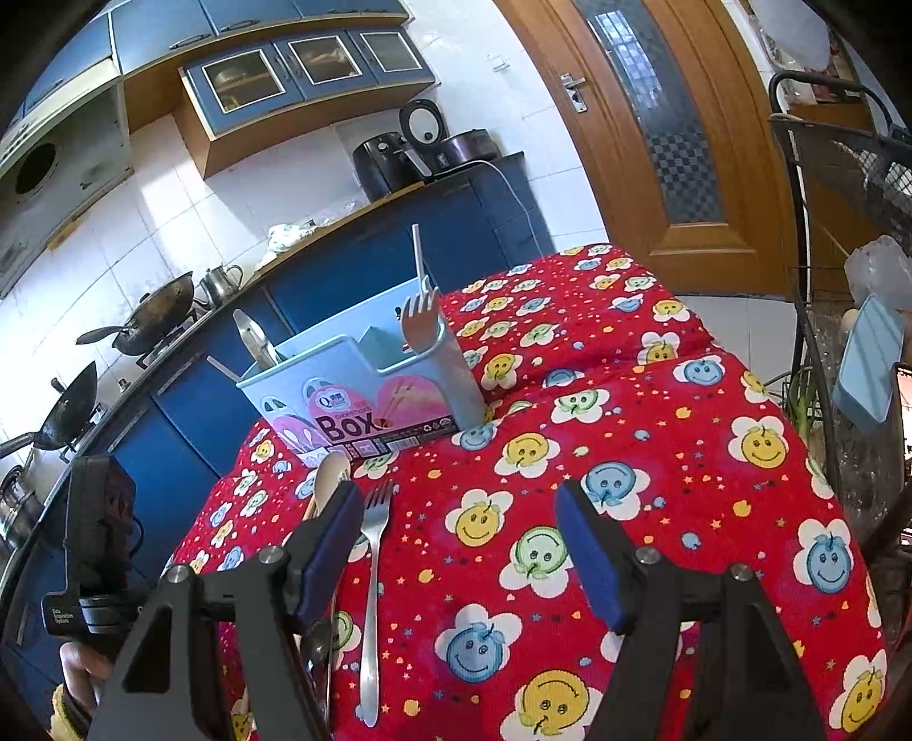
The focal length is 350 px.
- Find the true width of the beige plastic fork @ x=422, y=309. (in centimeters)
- 2.4 cm
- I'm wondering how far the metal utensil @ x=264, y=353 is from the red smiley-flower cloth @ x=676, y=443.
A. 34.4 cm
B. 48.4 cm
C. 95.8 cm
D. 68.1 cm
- A
